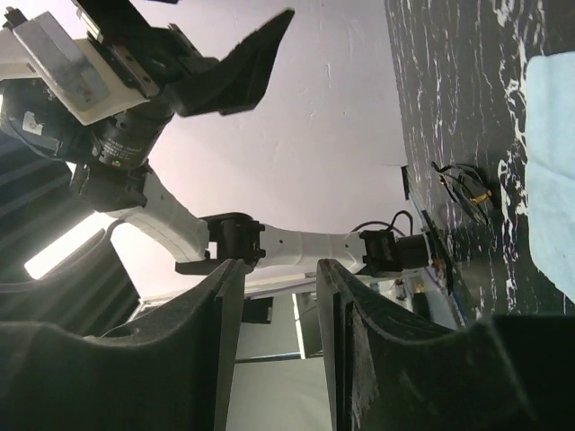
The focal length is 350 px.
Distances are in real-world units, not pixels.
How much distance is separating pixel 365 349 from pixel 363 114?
835mm

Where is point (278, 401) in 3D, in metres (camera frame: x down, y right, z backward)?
(1.520, -0.084, -2.919)

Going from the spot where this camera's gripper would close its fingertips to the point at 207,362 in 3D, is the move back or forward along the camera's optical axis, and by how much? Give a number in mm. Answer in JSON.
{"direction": "back", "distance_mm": 58}

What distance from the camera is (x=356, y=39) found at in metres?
0.77

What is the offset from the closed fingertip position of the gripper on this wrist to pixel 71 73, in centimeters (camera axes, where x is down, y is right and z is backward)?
(-10.4, -12.2, -6.0)

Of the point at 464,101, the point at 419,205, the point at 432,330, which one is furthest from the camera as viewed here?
the point at 419,205

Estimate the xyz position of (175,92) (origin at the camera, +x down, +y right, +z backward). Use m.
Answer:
(-0.087, -0.077, -0.241)

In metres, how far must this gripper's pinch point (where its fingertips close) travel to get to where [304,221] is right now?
0.88

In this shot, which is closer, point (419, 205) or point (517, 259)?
point (517, 259)

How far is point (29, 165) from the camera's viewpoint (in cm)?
220.1

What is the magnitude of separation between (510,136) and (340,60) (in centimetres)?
62.9

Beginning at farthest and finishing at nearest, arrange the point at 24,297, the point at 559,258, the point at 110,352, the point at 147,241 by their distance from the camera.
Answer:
the point at 24,297 > the point at 147,241 > the point at 559,258 > the point at 110,352

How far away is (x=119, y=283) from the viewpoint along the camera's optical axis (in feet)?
9.08

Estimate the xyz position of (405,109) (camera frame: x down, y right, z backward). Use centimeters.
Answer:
(-21.8, 23.5, -70.6)

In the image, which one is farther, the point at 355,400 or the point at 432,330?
the point at 355,400

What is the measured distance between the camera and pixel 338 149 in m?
0.90

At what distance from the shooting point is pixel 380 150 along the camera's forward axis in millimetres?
893

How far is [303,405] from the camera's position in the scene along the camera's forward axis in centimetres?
282.0

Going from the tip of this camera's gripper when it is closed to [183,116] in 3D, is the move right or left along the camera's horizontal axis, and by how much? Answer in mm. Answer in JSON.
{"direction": "left", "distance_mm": 65}

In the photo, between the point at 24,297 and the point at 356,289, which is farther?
the point at 24,297

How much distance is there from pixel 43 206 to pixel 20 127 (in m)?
2.40

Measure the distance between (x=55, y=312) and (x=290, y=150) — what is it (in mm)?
2174

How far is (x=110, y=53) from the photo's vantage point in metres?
0.24

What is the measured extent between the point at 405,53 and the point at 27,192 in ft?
7.91

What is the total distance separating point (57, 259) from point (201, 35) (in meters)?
1.95

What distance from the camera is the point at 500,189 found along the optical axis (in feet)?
0.92

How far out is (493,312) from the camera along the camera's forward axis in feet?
1.19
